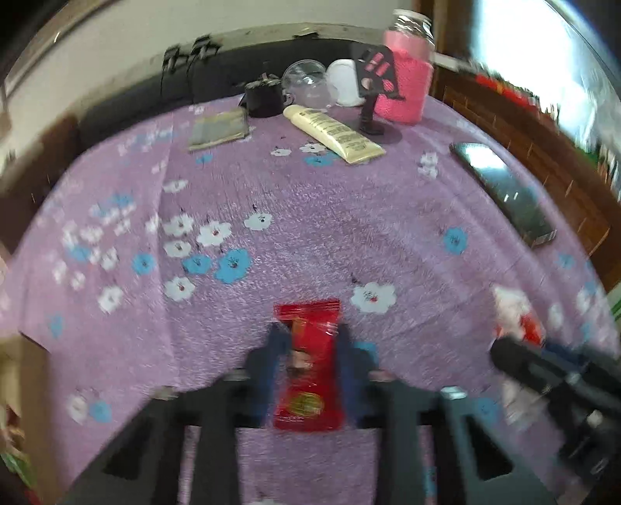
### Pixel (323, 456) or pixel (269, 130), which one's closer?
Pixel (323, 456) is closer to the camera.

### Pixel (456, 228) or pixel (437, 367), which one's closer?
Pixel (437, 367) is closer to the camera.

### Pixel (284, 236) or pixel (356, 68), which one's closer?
Pixel (284, 236) is closer to the camera.

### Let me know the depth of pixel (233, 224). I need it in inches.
6.8in.

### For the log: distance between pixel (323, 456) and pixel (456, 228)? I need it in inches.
Straight line: 7.3in.

